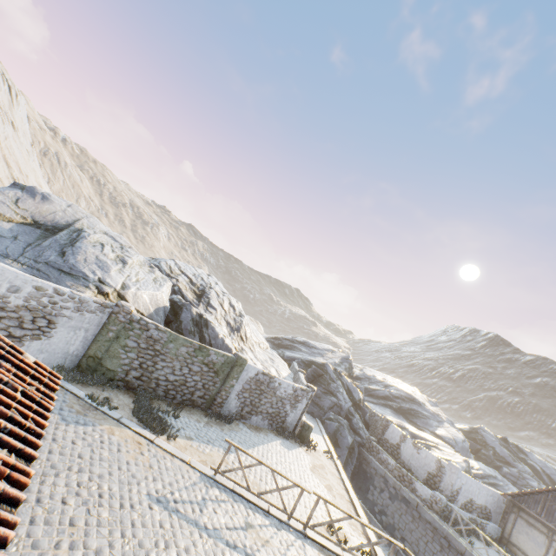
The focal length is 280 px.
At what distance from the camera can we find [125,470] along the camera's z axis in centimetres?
780

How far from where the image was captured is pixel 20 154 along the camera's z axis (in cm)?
3616

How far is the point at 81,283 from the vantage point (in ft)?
37.9

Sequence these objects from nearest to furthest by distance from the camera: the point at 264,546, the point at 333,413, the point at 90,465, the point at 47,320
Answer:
the point at 90,465 → the point at 264,546 → the point at 47,320 → the point at 333,413

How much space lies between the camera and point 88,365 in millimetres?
11148

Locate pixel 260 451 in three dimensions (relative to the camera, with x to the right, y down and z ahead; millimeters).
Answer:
(-846, 8236, 13211)

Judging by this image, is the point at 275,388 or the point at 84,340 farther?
the point at 275,388

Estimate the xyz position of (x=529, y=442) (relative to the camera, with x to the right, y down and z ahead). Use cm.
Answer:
(6734, 4408, 7444)

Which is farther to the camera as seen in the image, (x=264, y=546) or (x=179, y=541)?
(x=264, y=546)

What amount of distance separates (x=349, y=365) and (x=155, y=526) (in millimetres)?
31448

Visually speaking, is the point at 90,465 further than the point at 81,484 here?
Yes

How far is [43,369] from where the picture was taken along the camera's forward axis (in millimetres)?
4375

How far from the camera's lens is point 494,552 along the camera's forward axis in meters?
17.1

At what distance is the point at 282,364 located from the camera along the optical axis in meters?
27.0

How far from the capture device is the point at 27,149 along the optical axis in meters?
40.9

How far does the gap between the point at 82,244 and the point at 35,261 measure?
7.98 ft

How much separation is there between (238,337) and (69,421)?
14347 mm

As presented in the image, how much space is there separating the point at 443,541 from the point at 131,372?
20312 millimetres

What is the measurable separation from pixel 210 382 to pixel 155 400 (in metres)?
2.62

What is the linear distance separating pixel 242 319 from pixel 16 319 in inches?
658

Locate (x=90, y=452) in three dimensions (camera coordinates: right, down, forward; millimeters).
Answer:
(-5222, 4858, 7754)

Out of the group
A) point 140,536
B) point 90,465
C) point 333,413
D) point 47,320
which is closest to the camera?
point 140,536

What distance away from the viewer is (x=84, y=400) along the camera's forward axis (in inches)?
383
